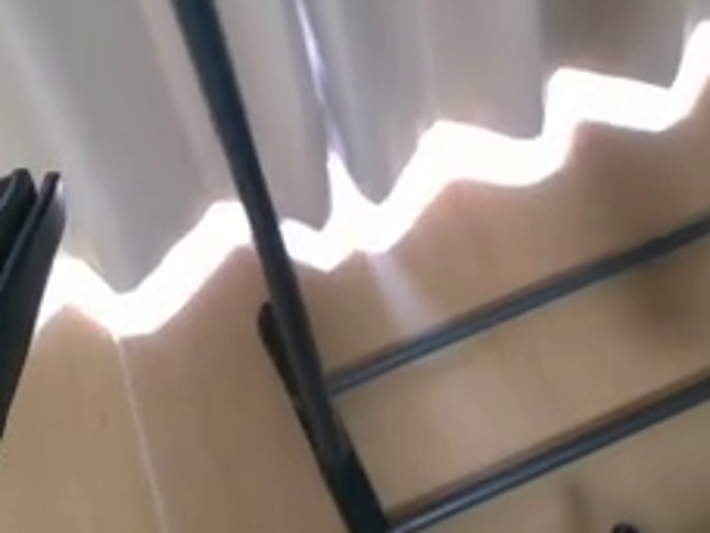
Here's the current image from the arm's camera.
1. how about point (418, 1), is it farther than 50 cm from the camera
Yep.
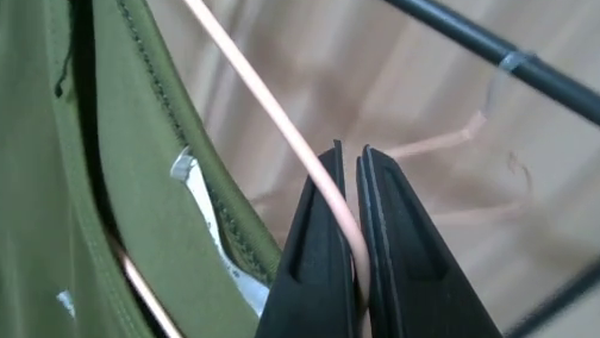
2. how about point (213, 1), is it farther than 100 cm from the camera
Nope.
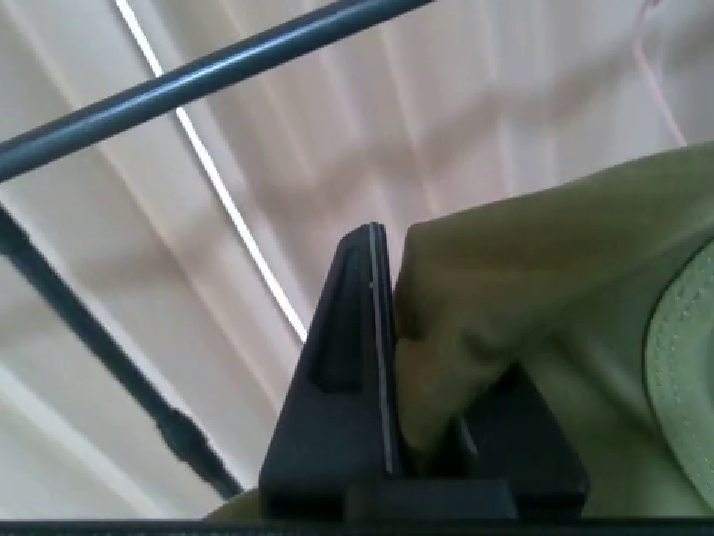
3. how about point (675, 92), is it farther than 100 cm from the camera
Nope.
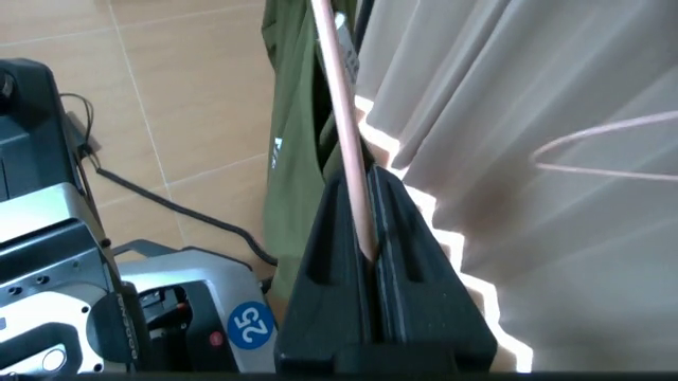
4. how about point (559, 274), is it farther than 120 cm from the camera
Nope.
